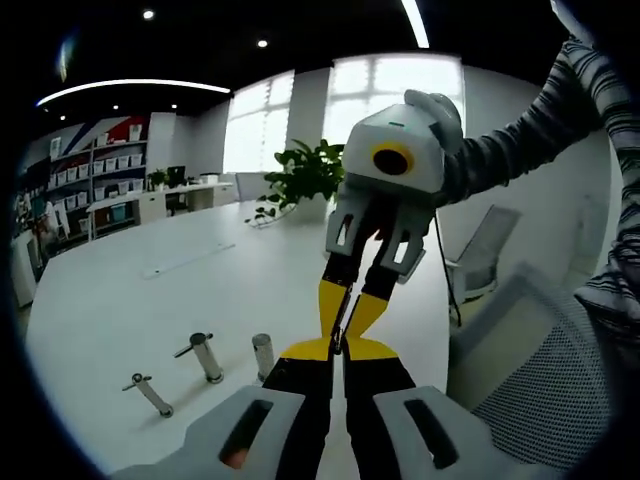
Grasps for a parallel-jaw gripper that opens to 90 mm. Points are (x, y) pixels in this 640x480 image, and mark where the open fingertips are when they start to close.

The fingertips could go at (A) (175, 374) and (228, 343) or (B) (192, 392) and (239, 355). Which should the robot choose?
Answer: A

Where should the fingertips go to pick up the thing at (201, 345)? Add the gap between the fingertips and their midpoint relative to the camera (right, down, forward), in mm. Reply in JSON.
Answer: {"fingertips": [[179, 374], [225, 344]], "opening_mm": 70, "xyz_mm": [-138, 122, 169]}

